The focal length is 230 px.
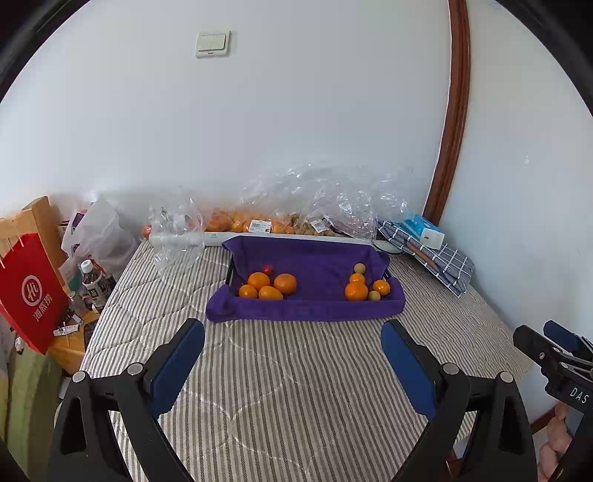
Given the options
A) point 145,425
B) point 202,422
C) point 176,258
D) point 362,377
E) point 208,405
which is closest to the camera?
point 145,425

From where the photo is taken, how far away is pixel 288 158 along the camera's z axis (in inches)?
23.46

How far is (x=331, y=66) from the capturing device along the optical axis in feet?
1.513

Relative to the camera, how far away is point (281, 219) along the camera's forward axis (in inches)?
23.93

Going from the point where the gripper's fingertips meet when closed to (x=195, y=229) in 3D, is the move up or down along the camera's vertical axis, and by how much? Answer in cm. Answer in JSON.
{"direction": "up", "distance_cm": 9.2}

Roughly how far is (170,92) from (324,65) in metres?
0.423

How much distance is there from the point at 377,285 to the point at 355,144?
16.85 inches

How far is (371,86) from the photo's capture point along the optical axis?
1.656 ft

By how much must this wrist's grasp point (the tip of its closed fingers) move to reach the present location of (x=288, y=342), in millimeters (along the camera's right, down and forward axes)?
(-7, 96, 200)

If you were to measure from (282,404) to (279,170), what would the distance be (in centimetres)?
56.2

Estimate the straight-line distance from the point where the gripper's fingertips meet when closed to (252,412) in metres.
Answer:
0.190

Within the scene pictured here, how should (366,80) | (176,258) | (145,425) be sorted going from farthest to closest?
(366,80), (176,258), (145,425)

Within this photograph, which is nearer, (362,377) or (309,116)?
(362,377)

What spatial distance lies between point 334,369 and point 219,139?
1.932 ft

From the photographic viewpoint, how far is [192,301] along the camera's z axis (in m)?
0.375

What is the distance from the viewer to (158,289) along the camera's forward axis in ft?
1.260

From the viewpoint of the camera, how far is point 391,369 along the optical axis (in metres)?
0.297

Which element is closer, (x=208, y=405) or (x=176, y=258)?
(x=208, y=405)

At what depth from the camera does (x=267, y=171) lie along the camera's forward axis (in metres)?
0.605

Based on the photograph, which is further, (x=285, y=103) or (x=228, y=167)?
(x=228, y=167)

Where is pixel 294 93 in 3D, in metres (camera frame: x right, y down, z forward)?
(0.004, -0.433, 0.497)

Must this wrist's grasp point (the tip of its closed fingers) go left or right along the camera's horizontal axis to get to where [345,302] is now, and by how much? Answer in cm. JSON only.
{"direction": "right", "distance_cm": 8.7}

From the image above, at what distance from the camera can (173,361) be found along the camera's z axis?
0.074m

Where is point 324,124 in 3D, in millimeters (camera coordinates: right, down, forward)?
(88, -368, 557)

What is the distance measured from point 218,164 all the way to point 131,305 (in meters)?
0.425

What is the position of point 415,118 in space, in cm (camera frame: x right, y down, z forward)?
(40.5, -45.7, 57.3)

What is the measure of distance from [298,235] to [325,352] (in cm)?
31.2
